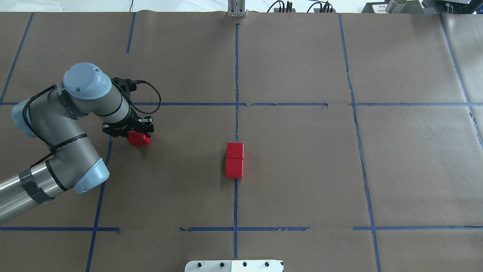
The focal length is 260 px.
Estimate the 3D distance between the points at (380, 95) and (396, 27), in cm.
32.7
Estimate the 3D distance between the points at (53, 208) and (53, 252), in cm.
12.1
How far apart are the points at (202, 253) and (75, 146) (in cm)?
42.7
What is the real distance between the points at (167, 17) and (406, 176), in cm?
101.1
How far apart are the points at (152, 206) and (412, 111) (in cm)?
89.8
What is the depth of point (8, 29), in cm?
99.2
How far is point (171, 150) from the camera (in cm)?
83.6
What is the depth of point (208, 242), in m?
0.74
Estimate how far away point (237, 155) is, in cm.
77.9
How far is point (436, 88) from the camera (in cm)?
93.0
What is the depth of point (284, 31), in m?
1.01
